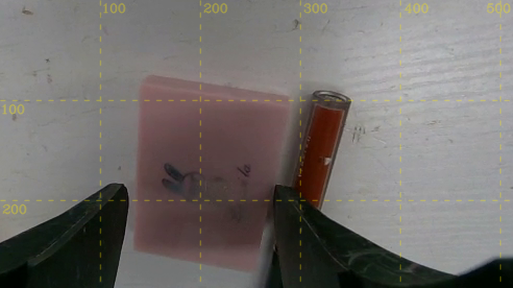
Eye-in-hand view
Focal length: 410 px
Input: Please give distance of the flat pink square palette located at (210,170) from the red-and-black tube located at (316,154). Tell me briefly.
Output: ~39 mm
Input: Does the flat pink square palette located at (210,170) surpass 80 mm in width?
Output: No.
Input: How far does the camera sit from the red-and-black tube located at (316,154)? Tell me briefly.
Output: Around 141 mm.
